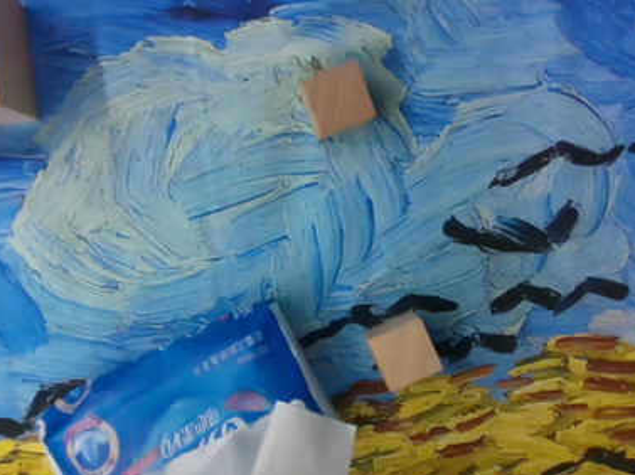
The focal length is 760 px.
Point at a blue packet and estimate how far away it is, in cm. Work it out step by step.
Location: (201, 388)
Edge pixels: (52, 462), (302, 357)
Span in the image = sqrt((302 - 52)^2 + (462 - 357)^2) = 271 px
Actual span ≈ 13.8 cm
Depth = focal length * actual span / span in the image = 760 * 13.8 / 271 = 38.7 cm
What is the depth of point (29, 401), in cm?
42.7
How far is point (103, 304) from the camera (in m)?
0.420
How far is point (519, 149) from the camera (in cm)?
40.6
